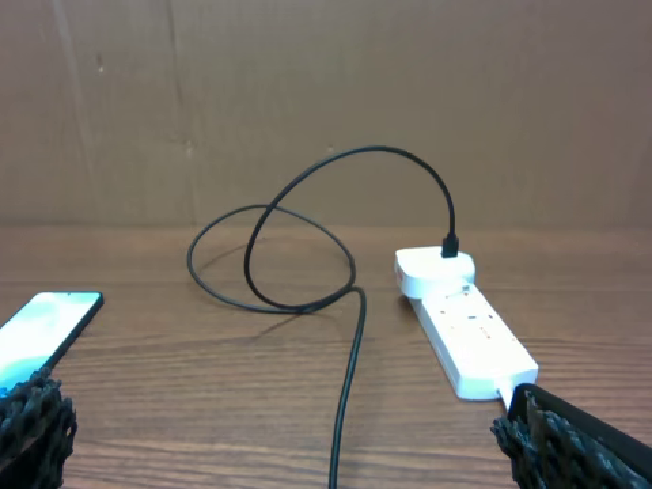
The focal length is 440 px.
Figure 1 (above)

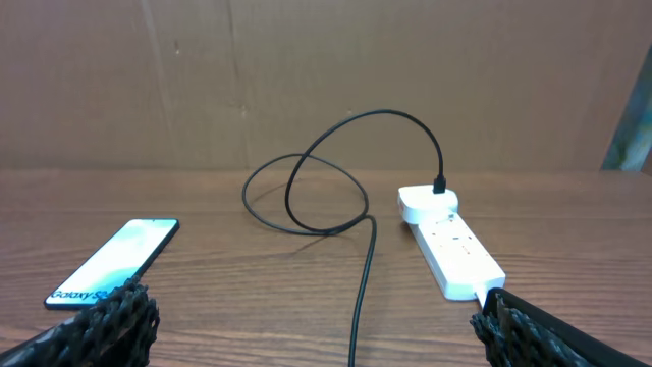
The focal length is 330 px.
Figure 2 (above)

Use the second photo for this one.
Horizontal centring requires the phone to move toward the right.
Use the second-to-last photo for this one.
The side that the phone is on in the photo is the left.
